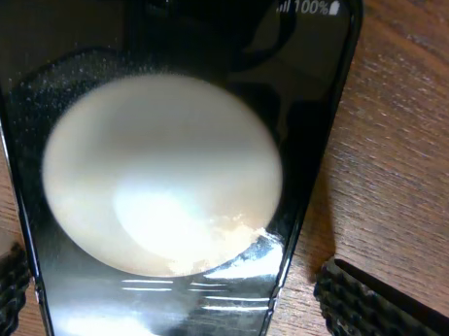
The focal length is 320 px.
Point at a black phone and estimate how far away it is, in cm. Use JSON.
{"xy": [261, 40], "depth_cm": 6.5}
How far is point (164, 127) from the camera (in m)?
0.071
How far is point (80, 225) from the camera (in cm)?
8.4
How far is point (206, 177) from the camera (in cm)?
7.6
